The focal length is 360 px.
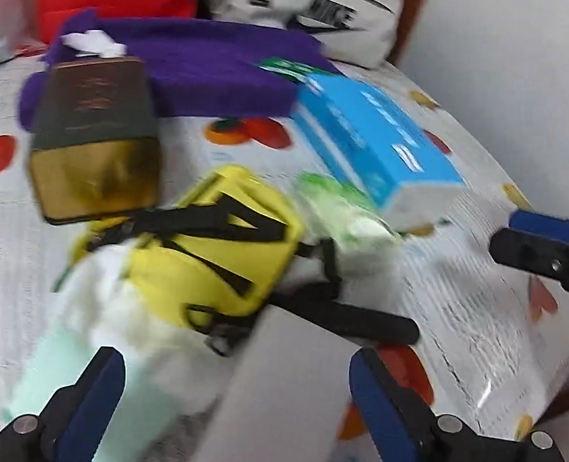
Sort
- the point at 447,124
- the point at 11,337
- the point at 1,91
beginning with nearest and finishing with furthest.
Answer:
the point at 11,337
the point at 1,91
the point at 447,124

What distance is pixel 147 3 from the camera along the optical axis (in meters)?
0.394

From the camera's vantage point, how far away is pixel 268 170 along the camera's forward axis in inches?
11.44

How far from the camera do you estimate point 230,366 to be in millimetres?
172

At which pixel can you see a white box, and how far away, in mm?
[272, 412], 128 mm

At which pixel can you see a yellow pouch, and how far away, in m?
(219, 251), 0.188 m

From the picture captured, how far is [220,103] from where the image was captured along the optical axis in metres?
0.313

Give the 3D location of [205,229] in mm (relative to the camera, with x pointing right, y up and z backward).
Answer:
(-44, 1, -192)

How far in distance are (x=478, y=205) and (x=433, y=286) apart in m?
0.175

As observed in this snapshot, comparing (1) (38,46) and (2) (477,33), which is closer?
(1) (38,46)

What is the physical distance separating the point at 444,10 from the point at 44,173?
0.826 metres

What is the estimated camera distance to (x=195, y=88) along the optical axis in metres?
0.290

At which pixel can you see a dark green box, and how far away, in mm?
(93, 142), 167 mm

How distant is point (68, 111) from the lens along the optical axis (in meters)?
0.177

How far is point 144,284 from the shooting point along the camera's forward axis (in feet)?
0.526

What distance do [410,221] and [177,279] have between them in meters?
0.204

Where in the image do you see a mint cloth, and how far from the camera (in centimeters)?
(141, 417), 12.9 centimeters

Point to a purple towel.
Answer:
(208, 72)

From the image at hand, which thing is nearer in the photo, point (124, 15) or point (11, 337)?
point (11, 337)

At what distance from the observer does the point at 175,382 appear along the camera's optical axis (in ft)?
0.483

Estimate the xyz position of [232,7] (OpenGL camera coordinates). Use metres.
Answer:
(-0.065, 0.336, -0.450)

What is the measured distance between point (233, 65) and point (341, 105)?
18.9 centimetres
